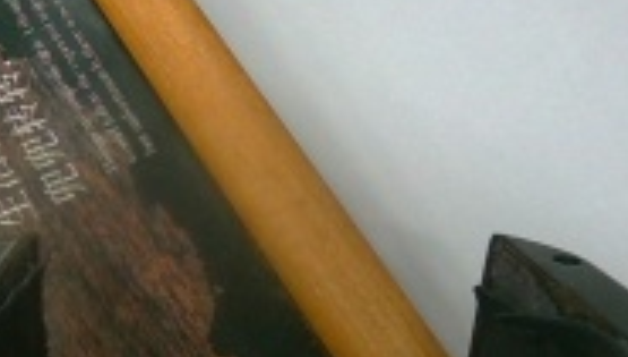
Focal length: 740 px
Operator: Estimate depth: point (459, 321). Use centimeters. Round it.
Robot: 14cm.
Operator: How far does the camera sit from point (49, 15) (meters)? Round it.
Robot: 0.12m.
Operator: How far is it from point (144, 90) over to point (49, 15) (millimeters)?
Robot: 23mm.
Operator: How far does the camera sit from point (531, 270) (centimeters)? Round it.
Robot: 9cm.
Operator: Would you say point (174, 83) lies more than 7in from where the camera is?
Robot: No.
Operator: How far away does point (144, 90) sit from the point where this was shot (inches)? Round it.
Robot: 4in.
